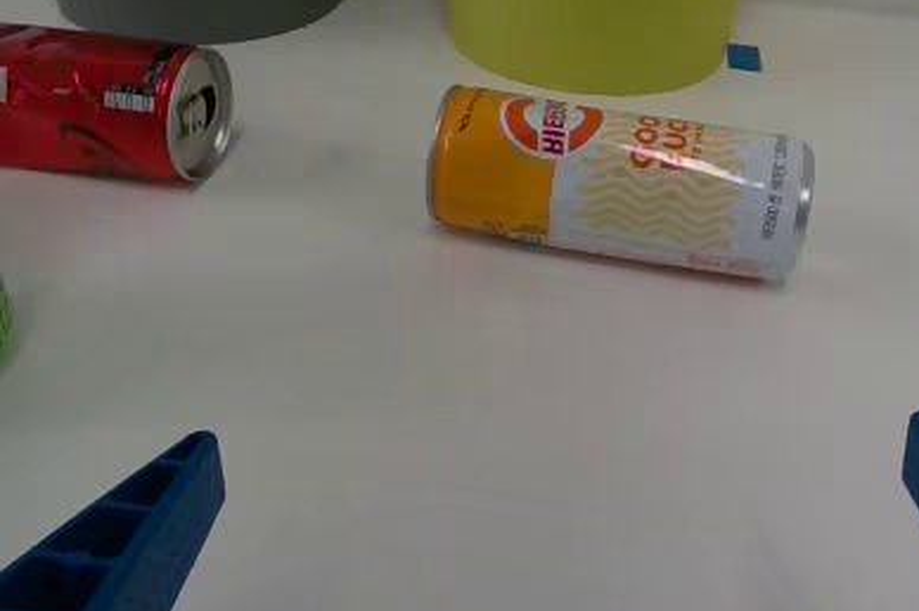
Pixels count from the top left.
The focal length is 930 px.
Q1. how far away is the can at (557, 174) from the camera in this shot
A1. Approximately 0.322 meters.

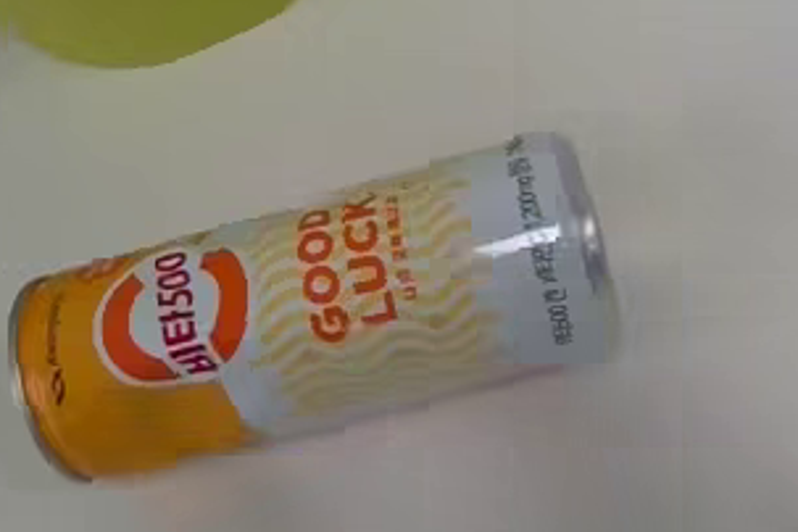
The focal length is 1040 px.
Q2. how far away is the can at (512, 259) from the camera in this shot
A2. Approximately 0.213 meters.

